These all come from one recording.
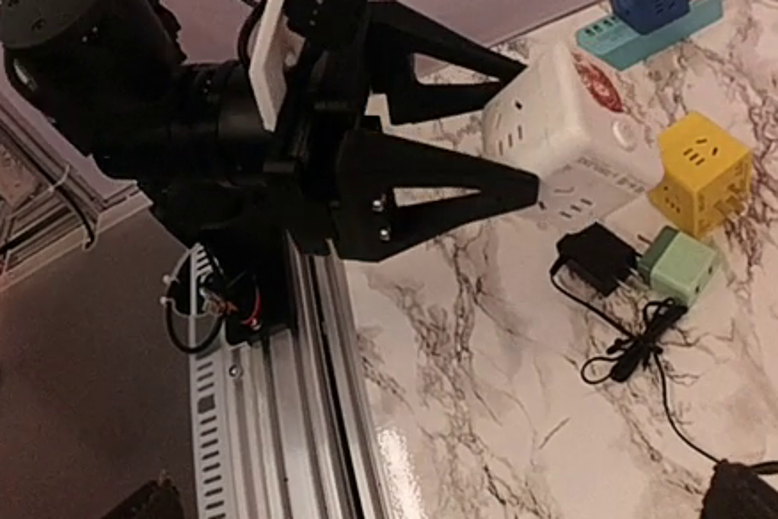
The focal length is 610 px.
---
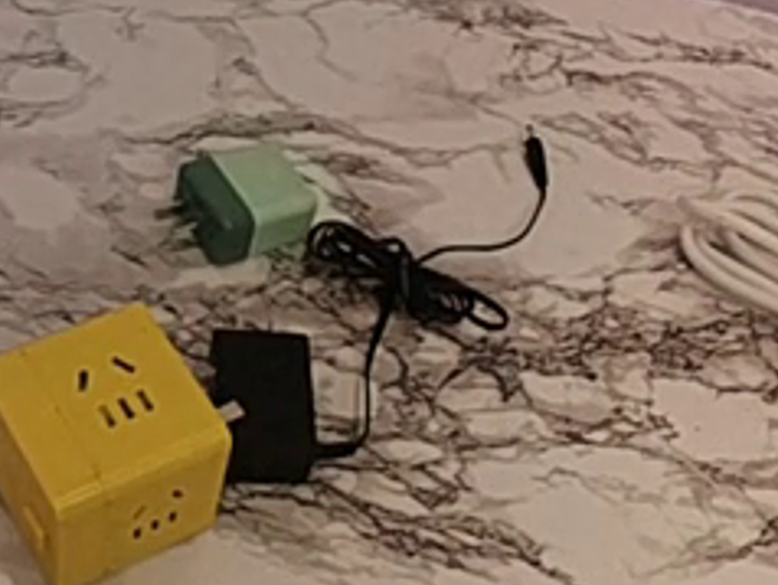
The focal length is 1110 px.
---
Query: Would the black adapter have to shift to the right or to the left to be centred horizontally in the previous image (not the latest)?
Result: left
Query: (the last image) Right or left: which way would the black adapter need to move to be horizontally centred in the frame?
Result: right
